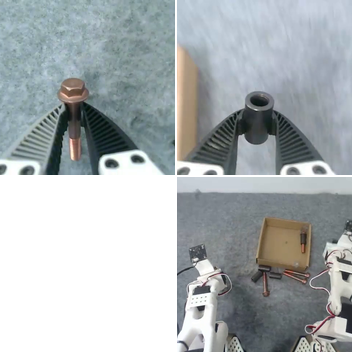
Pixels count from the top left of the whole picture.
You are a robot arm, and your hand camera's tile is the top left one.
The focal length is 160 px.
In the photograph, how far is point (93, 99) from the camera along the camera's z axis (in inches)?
5.54

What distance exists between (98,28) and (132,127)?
91mm

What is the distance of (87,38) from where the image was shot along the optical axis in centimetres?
14.5

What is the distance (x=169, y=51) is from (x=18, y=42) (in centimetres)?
13.4

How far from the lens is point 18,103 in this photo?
136 mm

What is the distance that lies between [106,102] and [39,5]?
102mm

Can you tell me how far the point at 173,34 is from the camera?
153mm

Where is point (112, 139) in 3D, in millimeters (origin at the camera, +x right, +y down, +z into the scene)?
(14, 28, 90)

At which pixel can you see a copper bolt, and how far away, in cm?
(73, 91), 10.9 cm

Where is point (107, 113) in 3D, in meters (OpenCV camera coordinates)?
(0.017, 0.022, 0.141)

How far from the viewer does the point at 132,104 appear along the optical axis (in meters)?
0.143

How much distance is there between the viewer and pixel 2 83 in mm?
137

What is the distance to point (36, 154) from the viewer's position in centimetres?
8.2

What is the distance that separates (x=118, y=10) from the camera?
149 mm

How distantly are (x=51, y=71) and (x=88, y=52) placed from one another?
3.6 centimetres
